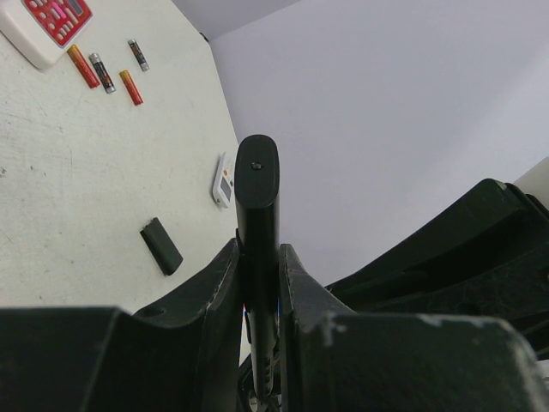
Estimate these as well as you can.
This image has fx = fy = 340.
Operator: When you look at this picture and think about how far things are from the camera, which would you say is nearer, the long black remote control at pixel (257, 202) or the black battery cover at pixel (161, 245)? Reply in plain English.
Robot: The long black remote control at pixel (257, 202) and the black battery cover at pixel (161, 245) differ in depth, and the closer of them is the long black remote control.
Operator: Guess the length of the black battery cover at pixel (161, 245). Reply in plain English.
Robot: Physically, the black battery cover at pixel (161, 245) is about 6.2 cm in length.
